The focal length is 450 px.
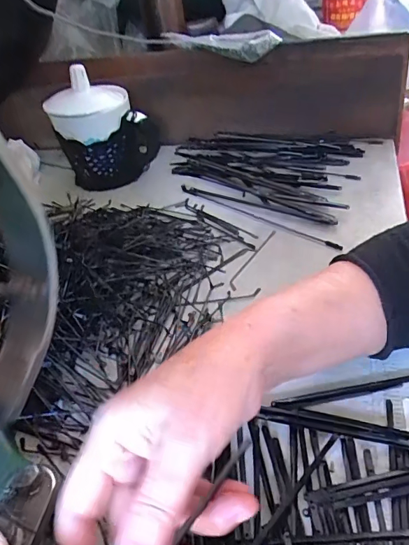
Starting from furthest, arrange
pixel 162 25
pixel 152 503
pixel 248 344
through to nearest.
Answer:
pixel 162 25 > pixel 248 344 > pixel 152 503

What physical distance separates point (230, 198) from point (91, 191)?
17.2cm

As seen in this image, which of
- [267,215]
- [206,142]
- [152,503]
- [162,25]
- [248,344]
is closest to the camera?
[152,503]

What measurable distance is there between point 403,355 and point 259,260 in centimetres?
15.0

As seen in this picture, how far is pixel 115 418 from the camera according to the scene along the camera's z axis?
0.21 meters

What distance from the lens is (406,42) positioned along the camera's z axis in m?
0.50

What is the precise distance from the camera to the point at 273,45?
501mm

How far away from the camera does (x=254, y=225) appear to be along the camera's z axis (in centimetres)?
44.9

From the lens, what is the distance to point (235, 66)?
52.0 cm

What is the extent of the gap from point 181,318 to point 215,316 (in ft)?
0.09

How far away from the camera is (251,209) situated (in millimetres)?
467

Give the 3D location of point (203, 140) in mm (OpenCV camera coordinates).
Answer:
(-2, -171, 576)

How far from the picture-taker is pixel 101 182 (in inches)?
20.97

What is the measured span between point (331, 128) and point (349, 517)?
1.463 feet

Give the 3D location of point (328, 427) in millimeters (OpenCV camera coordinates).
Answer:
(76, 95, 275)

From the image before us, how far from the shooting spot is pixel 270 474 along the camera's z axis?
0.27m

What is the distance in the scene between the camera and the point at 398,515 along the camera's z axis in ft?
0.79

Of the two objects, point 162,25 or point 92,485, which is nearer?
point 92,485

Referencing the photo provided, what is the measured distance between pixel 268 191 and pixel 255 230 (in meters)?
0.06

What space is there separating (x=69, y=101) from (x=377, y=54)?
34.5 centimetres

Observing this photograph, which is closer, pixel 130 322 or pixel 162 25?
pixel 130 322

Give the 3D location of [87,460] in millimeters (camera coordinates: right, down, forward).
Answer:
(-52, 84, 207)

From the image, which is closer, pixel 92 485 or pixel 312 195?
pixel 92 485
